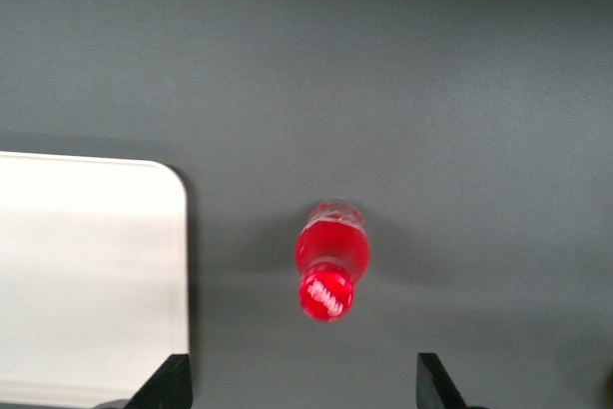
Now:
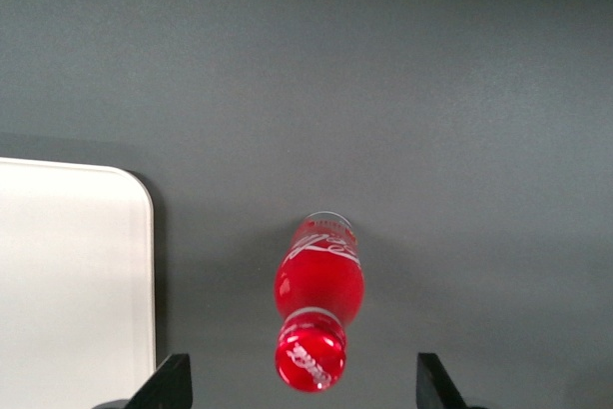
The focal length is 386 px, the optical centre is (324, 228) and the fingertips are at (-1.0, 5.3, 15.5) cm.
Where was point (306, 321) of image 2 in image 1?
[321, 266]
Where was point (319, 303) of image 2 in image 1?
[332, 255]
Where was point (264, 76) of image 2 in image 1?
[280, 80]
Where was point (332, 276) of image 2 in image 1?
[342, 238]
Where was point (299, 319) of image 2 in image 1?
[315, 266]
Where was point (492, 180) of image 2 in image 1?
[483, 166]
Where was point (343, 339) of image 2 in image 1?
[352, 284]
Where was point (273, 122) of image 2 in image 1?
[288, 119]
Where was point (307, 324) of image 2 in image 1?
[322, 268]
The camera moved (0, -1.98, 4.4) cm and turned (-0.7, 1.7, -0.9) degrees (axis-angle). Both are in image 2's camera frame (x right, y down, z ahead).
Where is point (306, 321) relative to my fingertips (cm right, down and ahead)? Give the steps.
Match in image 1: (321, 266)
Lens distortion: small
With the camera's turn undone = (321, 266) rotated by (0.7, -1.7, 0.9) degrees = (309, 261)
Shift in y = 261 - 321 = -60 px
Pixels from centre = 261 - 228 = 33 px
Depth = (focal length × move down - pixels from centre × move ahead) / shift = (386 × (-1.98) - 33 × 4.4) / (-60) = (-764.28 - 145.2) / (-60) = -909.48 / (-60) = 15.2 cm
Right of the camera = (x - centre x) × depth / focal length = (306 - 324) × 15.2 / 386 = -0.7 cm
Down from the camera = (y - centre y) × depth / focal length = (321 - 228) × 15.2 / 386 = 3.7 cm
Offset = (right, down, depth) - fingertips = (-0.7, 3.7, 15.2) - (-1.0, 5.3, 15.5) = (0.3, -1.6, -0.3) cm
Between the fingers? maybe
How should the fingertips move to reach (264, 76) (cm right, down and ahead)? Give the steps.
Match in image 1: (280, 80)
Lens distortion: small
With the camera's turn undone = (280, 80) rotated by (0.7, -1.7, 0.9) degrees = (271, 73)
Shift in x = 271 - 264 = 7 px, too small to triangulate
Depth ≈ 29.8 cm
Right of the camera = (x - centre x) × depth / focal length = (264 - 324) × 29.8 / 386 = -4.6 cm
Down from the camera = (y - centre y) × depth / focal length = (76 - 228) × 29.8 / 386 = -11.7 cm
Offset = (right, down, depth) - fingertips = (-4.6, -11.7, 29.8) - (-1.0, 5.3, 15.5) = (-3.6, -17.0, 14.3) cm
Between the fingers? no
